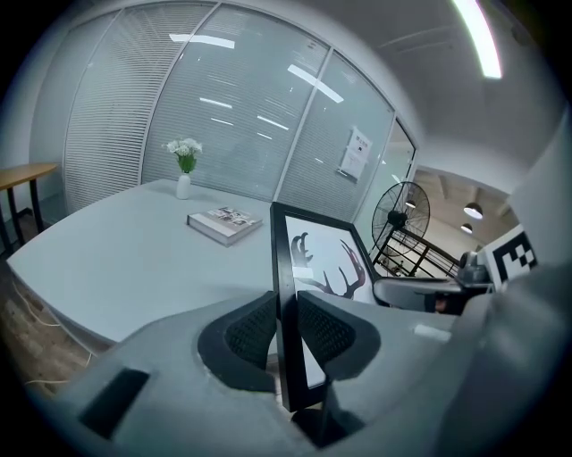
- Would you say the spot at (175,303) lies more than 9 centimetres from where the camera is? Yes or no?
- yes
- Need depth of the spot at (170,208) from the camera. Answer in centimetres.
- The depth is 43.5 centimetres.
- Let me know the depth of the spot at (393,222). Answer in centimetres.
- About 119.0 centimetres from the camera.
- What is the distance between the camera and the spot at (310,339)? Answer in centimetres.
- Roughly 8.7 centimetres from the viewpoint.
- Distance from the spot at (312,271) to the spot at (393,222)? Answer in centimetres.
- Approximately 151.8 centimetres.
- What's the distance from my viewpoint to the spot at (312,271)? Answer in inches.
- The camera is 5.4 inches from the spot at (312,271).
